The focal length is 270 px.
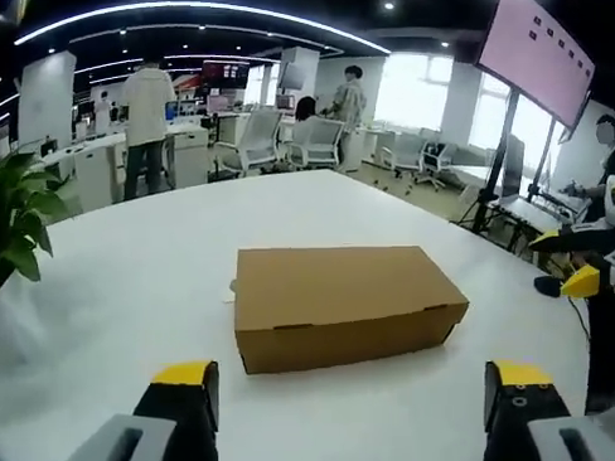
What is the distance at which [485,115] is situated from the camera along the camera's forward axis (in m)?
3.54

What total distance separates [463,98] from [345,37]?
2686mm

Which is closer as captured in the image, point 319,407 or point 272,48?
point 319,407

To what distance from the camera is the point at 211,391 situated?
9.2cm

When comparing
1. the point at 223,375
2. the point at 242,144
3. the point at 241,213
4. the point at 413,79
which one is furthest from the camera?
the point at 413,79

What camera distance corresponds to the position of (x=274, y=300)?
289 millimetres

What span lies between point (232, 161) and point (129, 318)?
2152mm

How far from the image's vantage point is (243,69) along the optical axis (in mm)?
2882

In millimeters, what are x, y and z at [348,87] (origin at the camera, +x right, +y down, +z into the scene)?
(473, -1886, 3107)

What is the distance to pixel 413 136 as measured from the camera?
346.3cm

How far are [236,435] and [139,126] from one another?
93.56 inches

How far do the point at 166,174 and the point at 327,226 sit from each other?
9.240ft

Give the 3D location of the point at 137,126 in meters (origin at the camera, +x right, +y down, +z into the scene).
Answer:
(-1.468, -0.889, 1.799)

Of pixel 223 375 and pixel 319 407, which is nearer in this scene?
pixel 319 407

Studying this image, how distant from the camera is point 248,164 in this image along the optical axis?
2.28 metres

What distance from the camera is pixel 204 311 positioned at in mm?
378

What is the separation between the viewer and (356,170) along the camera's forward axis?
4.30 meters

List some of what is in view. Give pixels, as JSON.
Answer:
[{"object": "white desk", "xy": [117, 320]}]
